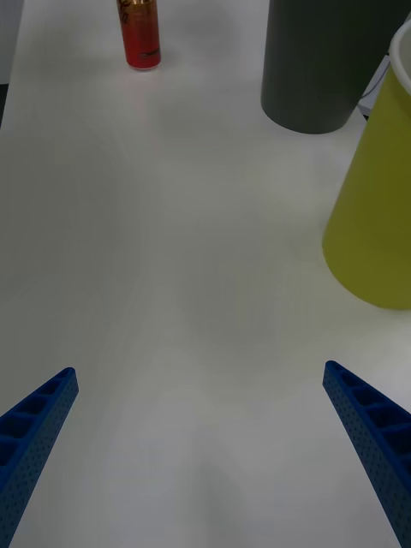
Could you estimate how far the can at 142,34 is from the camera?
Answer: Depth: 55.0 cm.
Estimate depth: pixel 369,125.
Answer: It's roughly 29.4 cm from the lens.
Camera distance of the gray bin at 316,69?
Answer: Approximately 45.4 cm.
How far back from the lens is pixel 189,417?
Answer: Its depth is about 32.1 cm.
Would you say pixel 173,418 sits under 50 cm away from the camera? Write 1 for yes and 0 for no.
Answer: 1
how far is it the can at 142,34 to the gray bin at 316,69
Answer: The distance is about 29.6 cm.
